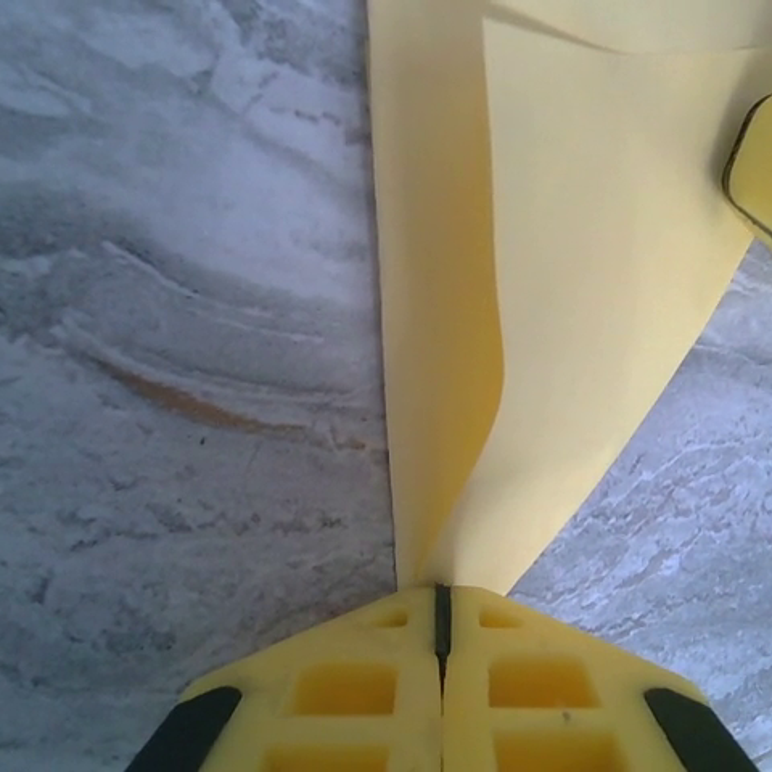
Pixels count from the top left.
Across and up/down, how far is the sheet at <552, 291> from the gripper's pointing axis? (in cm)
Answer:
1.5 centimeters right, 4.7 centimeters up
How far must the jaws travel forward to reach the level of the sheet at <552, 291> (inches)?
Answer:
approx. 0.5 inches
